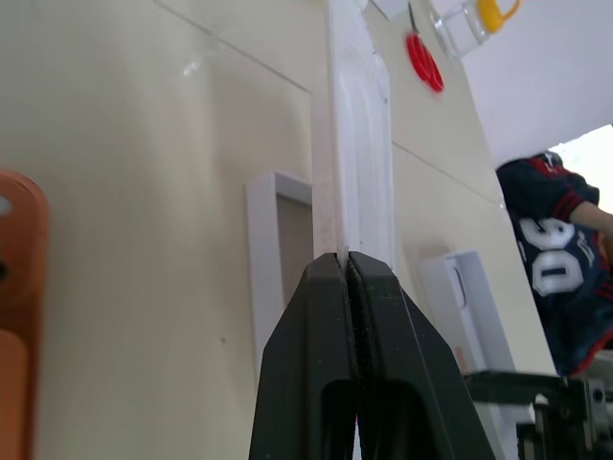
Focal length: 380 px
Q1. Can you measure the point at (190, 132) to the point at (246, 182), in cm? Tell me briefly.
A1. The Euclidean distance from the point at (190, 132) to the point at (246, 182) measures 4.0 cm.

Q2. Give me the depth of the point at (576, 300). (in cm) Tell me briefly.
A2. In camera coordinates, the point at (576, 300) has a depth of 90.5 cm.

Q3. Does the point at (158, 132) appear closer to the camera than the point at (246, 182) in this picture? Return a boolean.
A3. True

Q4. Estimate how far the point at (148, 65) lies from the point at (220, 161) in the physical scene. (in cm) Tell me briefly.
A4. The point at (148, 65) lies at a distance from the point at (220, 161) of about 6.0 cm.

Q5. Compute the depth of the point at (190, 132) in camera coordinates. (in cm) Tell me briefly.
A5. From the viewpoint of this photo, the point at (190, 132) is 19.9 cm away.

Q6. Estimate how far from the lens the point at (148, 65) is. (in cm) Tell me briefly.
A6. The estimated depth of the point at (148, 65) from the camera is 19.2 cm.

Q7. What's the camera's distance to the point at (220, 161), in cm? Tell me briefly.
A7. The camera is separated from the point at (220, 161) by 20.7 cm.

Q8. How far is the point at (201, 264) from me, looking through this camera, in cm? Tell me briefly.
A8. The camera is separated from the point at (201, 264) by 17.7 cm.

